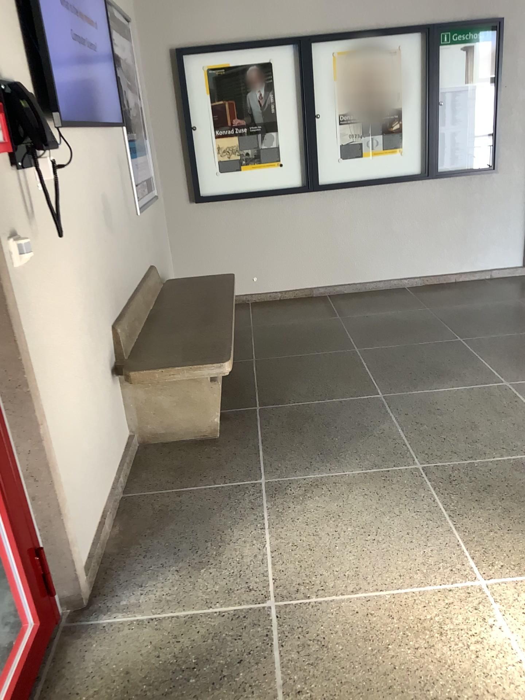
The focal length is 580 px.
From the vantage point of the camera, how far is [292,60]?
174 inches

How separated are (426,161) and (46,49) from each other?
336cm

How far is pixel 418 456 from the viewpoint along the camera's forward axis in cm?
259

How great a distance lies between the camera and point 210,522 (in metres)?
2.29

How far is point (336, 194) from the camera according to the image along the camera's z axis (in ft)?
15.8

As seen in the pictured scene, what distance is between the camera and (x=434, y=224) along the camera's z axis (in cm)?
492

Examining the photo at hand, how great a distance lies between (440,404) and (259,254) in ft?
7.86

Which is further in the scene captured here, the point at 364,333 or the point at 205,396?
the point at 364,333

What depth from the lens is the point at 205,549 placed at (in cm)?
214

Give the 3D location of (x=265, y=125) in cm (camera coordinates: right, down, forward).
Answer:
(1, -174, 457)

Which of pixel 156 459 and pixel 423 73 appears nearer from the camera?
pixel 156 459

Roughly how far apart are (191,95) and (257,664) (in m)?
4.03

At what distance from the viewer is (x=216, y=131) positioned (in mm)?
4574

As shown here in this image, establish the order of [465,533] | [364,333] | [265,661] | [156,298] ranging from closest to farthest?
[265,661], [465,533], [156,298], [364,333]

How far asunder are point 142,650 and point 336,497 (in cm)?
96

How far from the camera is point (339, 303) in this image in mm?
4738

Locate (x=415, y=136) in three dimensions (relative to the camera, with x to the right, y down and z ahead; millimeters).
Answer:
(1205, -1674, 4625)

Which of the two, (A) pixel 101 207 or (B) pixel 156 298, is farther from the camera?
(B) pixel 156 298

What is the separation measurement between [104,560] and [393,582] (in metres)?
1.03

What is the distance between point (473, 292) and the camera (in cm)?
470

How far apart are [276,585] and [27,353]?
109 centimetres

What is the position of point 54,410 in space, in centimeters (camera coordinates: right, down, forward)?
(-68, 20, 191)

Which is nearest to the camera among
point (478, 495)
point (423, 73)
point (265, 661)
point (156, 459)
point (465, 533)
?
point (265, 661)
